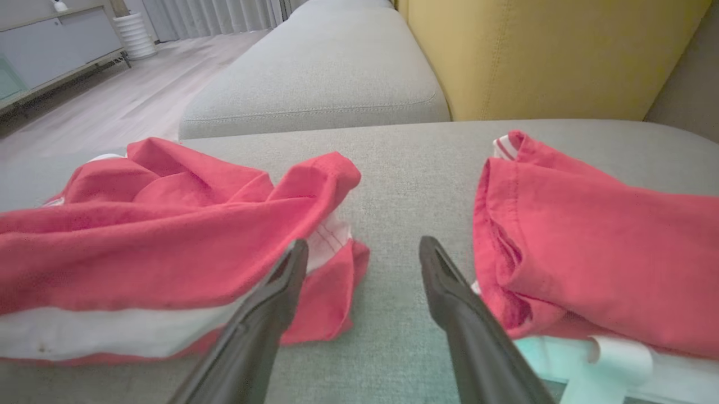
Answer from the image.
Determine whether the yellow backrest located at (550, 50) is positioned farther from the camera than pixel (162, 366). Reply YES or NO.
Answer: YES.
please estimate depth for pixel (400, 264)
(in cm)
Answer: 18.6 cm.
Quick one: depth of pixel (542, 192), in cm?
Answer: 17.0 cm.
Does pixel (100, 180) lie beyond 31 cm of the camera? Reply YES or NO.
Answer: NO.
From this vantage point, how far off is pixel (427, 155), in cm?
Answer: 28.3 cm.
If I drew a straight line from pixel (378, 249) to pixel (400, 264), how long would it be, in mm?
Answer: 19 mm.
